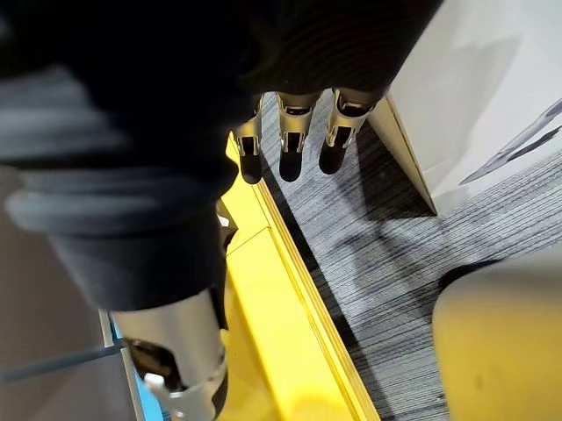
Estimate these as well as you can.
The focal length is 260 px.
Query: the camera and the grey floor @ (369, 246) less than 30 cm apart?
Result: Nope
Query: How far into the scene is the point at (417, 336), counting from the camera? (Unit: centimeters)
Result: 51.2 cm
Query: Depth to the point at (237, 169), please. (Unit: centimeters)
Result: 6.3 cm
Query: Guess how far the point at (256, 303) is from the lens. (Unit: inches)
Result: 18.5 in
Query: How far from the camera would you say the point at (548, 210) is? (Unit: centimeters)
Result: 42.1 cm
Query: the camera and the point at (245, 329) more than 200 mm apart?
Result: Yep
